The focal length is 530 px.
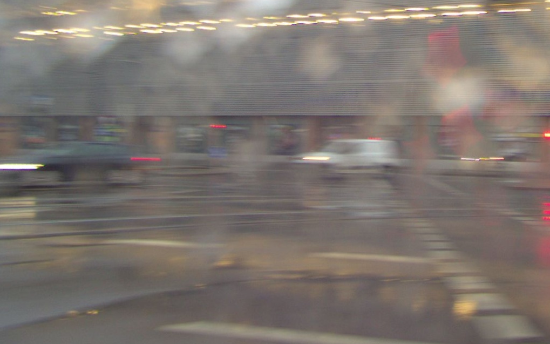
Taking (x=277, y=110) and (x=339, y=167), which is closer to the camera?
(x=339, y=167)

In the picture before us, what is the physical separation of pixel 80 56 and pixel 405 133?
37.5 m

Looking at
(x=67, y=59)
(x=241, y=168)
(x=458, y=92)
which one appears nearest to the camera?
(x=241, y=168)

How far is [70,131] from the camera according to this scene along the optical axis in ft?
207

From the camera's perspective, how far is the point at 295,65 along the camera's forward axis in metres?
51.5

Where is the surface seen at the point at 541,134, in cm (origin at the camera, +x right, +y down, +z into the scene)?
(2251, -305, 4279)

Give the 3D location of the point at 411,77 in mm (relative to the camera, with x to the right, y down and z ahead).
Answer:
(12322, -8176, 46514)

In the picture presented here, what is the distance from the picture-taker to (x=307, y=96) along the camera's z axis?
166ft

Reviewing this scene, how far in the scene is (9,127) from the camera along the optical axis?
6657 centimetres

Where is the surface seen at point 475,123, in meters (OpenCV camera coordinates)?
(16.82, -3.91, 42.99)

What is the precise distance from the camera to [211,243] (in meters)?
27.0

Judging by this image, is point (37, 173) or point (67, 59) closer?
point (37, 173)

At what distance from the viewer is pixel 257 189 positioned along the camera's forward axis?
27.4 meters

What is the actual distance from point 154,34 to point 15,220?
5112cm

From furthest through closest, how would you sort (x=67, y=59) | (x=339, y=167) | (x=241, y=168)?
(x=67, y=59), (x=241, y=168), (x=339, y=167)

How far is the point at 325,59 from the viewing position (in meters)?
49.7

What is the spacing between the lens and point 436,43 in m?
45.4

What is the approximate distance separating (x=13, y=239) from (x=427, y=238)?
19.7 ft

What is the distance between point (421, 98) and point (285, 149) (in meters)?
14.1

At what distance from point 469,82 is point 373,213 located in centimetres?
2479

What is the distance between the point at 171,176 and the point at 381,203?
10346 millimetres

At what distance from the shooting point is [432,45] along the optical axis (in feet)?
150
